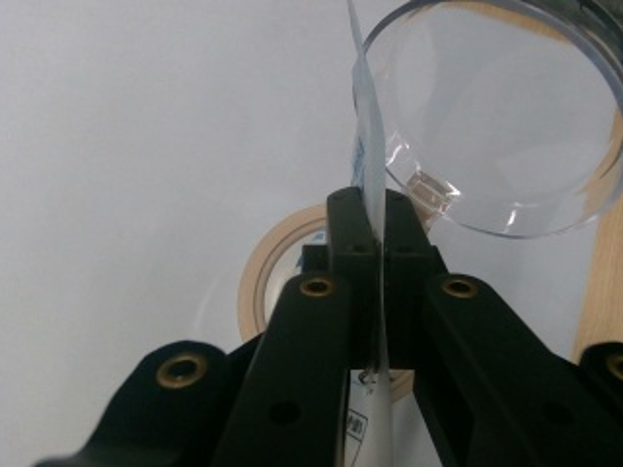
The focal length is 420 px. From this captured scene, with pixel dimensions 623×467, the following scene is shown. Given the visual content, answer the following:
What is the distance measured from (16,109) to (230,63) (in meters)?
0.140

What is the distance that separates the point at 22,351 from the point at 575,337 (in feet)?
1.068

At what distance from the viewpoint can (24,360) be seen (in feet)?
0.802

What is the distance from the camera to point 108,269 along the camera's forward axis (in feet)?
0.841

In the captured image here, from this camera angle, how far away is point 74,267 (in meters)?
0.257

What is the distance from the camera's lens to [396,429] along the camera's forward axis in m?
0.233

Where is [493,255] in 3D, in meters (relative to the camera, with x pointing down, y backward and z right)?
(0.014, -0.257, 0.114)

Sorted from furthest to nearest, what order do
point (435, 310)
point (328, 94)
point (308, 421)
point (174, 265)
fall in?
point (328, 94), point (174, 265), point (435, 310), point (308, 421)

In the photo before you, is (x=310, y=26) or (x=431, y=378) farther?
(x=310, y=26)

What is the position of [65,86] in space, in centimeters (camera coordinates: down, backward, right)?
(-9.7, -28.6, -16.1)

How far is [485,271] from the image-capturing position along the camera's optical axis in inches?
10.03

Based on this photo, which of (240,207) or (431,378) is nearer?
(431,378)

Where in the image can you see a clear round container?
[509, 115]

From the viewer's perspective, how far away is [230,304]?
0.823 feet

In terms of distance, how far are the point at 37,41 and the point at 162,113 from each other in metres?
0.102

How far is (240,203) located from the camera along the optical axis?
26.6cm

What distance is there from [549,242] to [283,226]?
7.41 inches

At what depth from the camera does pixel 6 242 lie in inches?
10.28
